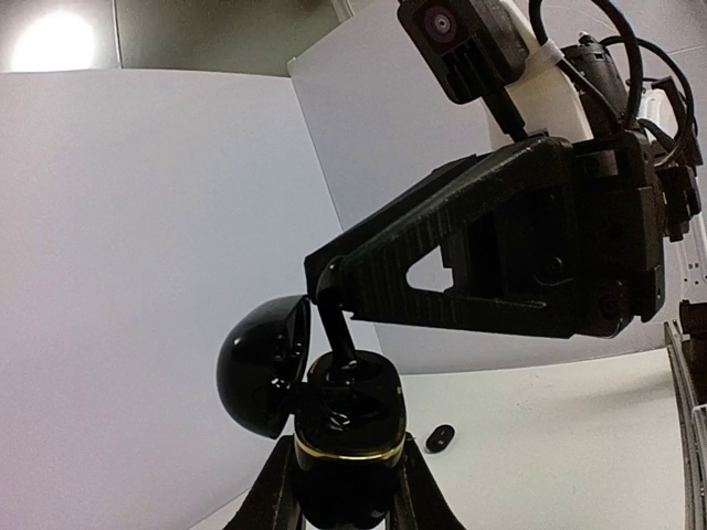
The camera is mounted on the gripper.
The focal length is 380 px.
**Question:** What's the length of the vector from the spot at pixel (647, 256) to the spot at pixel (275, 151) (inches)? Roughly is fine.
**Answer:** 36 inches.

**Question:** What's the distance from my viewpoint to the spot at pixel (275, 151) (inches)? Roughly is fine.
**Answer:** 36 inches.

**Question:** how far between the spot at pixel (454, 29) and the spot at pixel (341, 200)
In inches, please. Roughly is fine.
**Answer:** 36 inches.

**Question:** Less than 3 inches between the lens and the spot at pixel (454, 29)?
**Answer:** No.

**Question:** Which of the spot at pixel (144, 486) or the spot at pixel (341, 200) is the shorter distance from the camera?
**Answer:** The spot at pixel (144, 486).

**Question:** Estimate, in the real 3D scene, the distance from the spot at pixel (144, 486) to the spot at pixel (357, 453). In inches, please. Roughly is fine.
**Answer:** 26 inches.

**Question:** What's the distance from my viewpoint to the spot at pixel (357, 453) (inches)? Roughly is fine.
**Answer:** 3 inches.

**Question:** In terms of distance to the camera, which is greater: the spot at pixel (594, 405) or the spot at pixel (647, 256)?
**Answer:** The spot at pixel (594, 405).

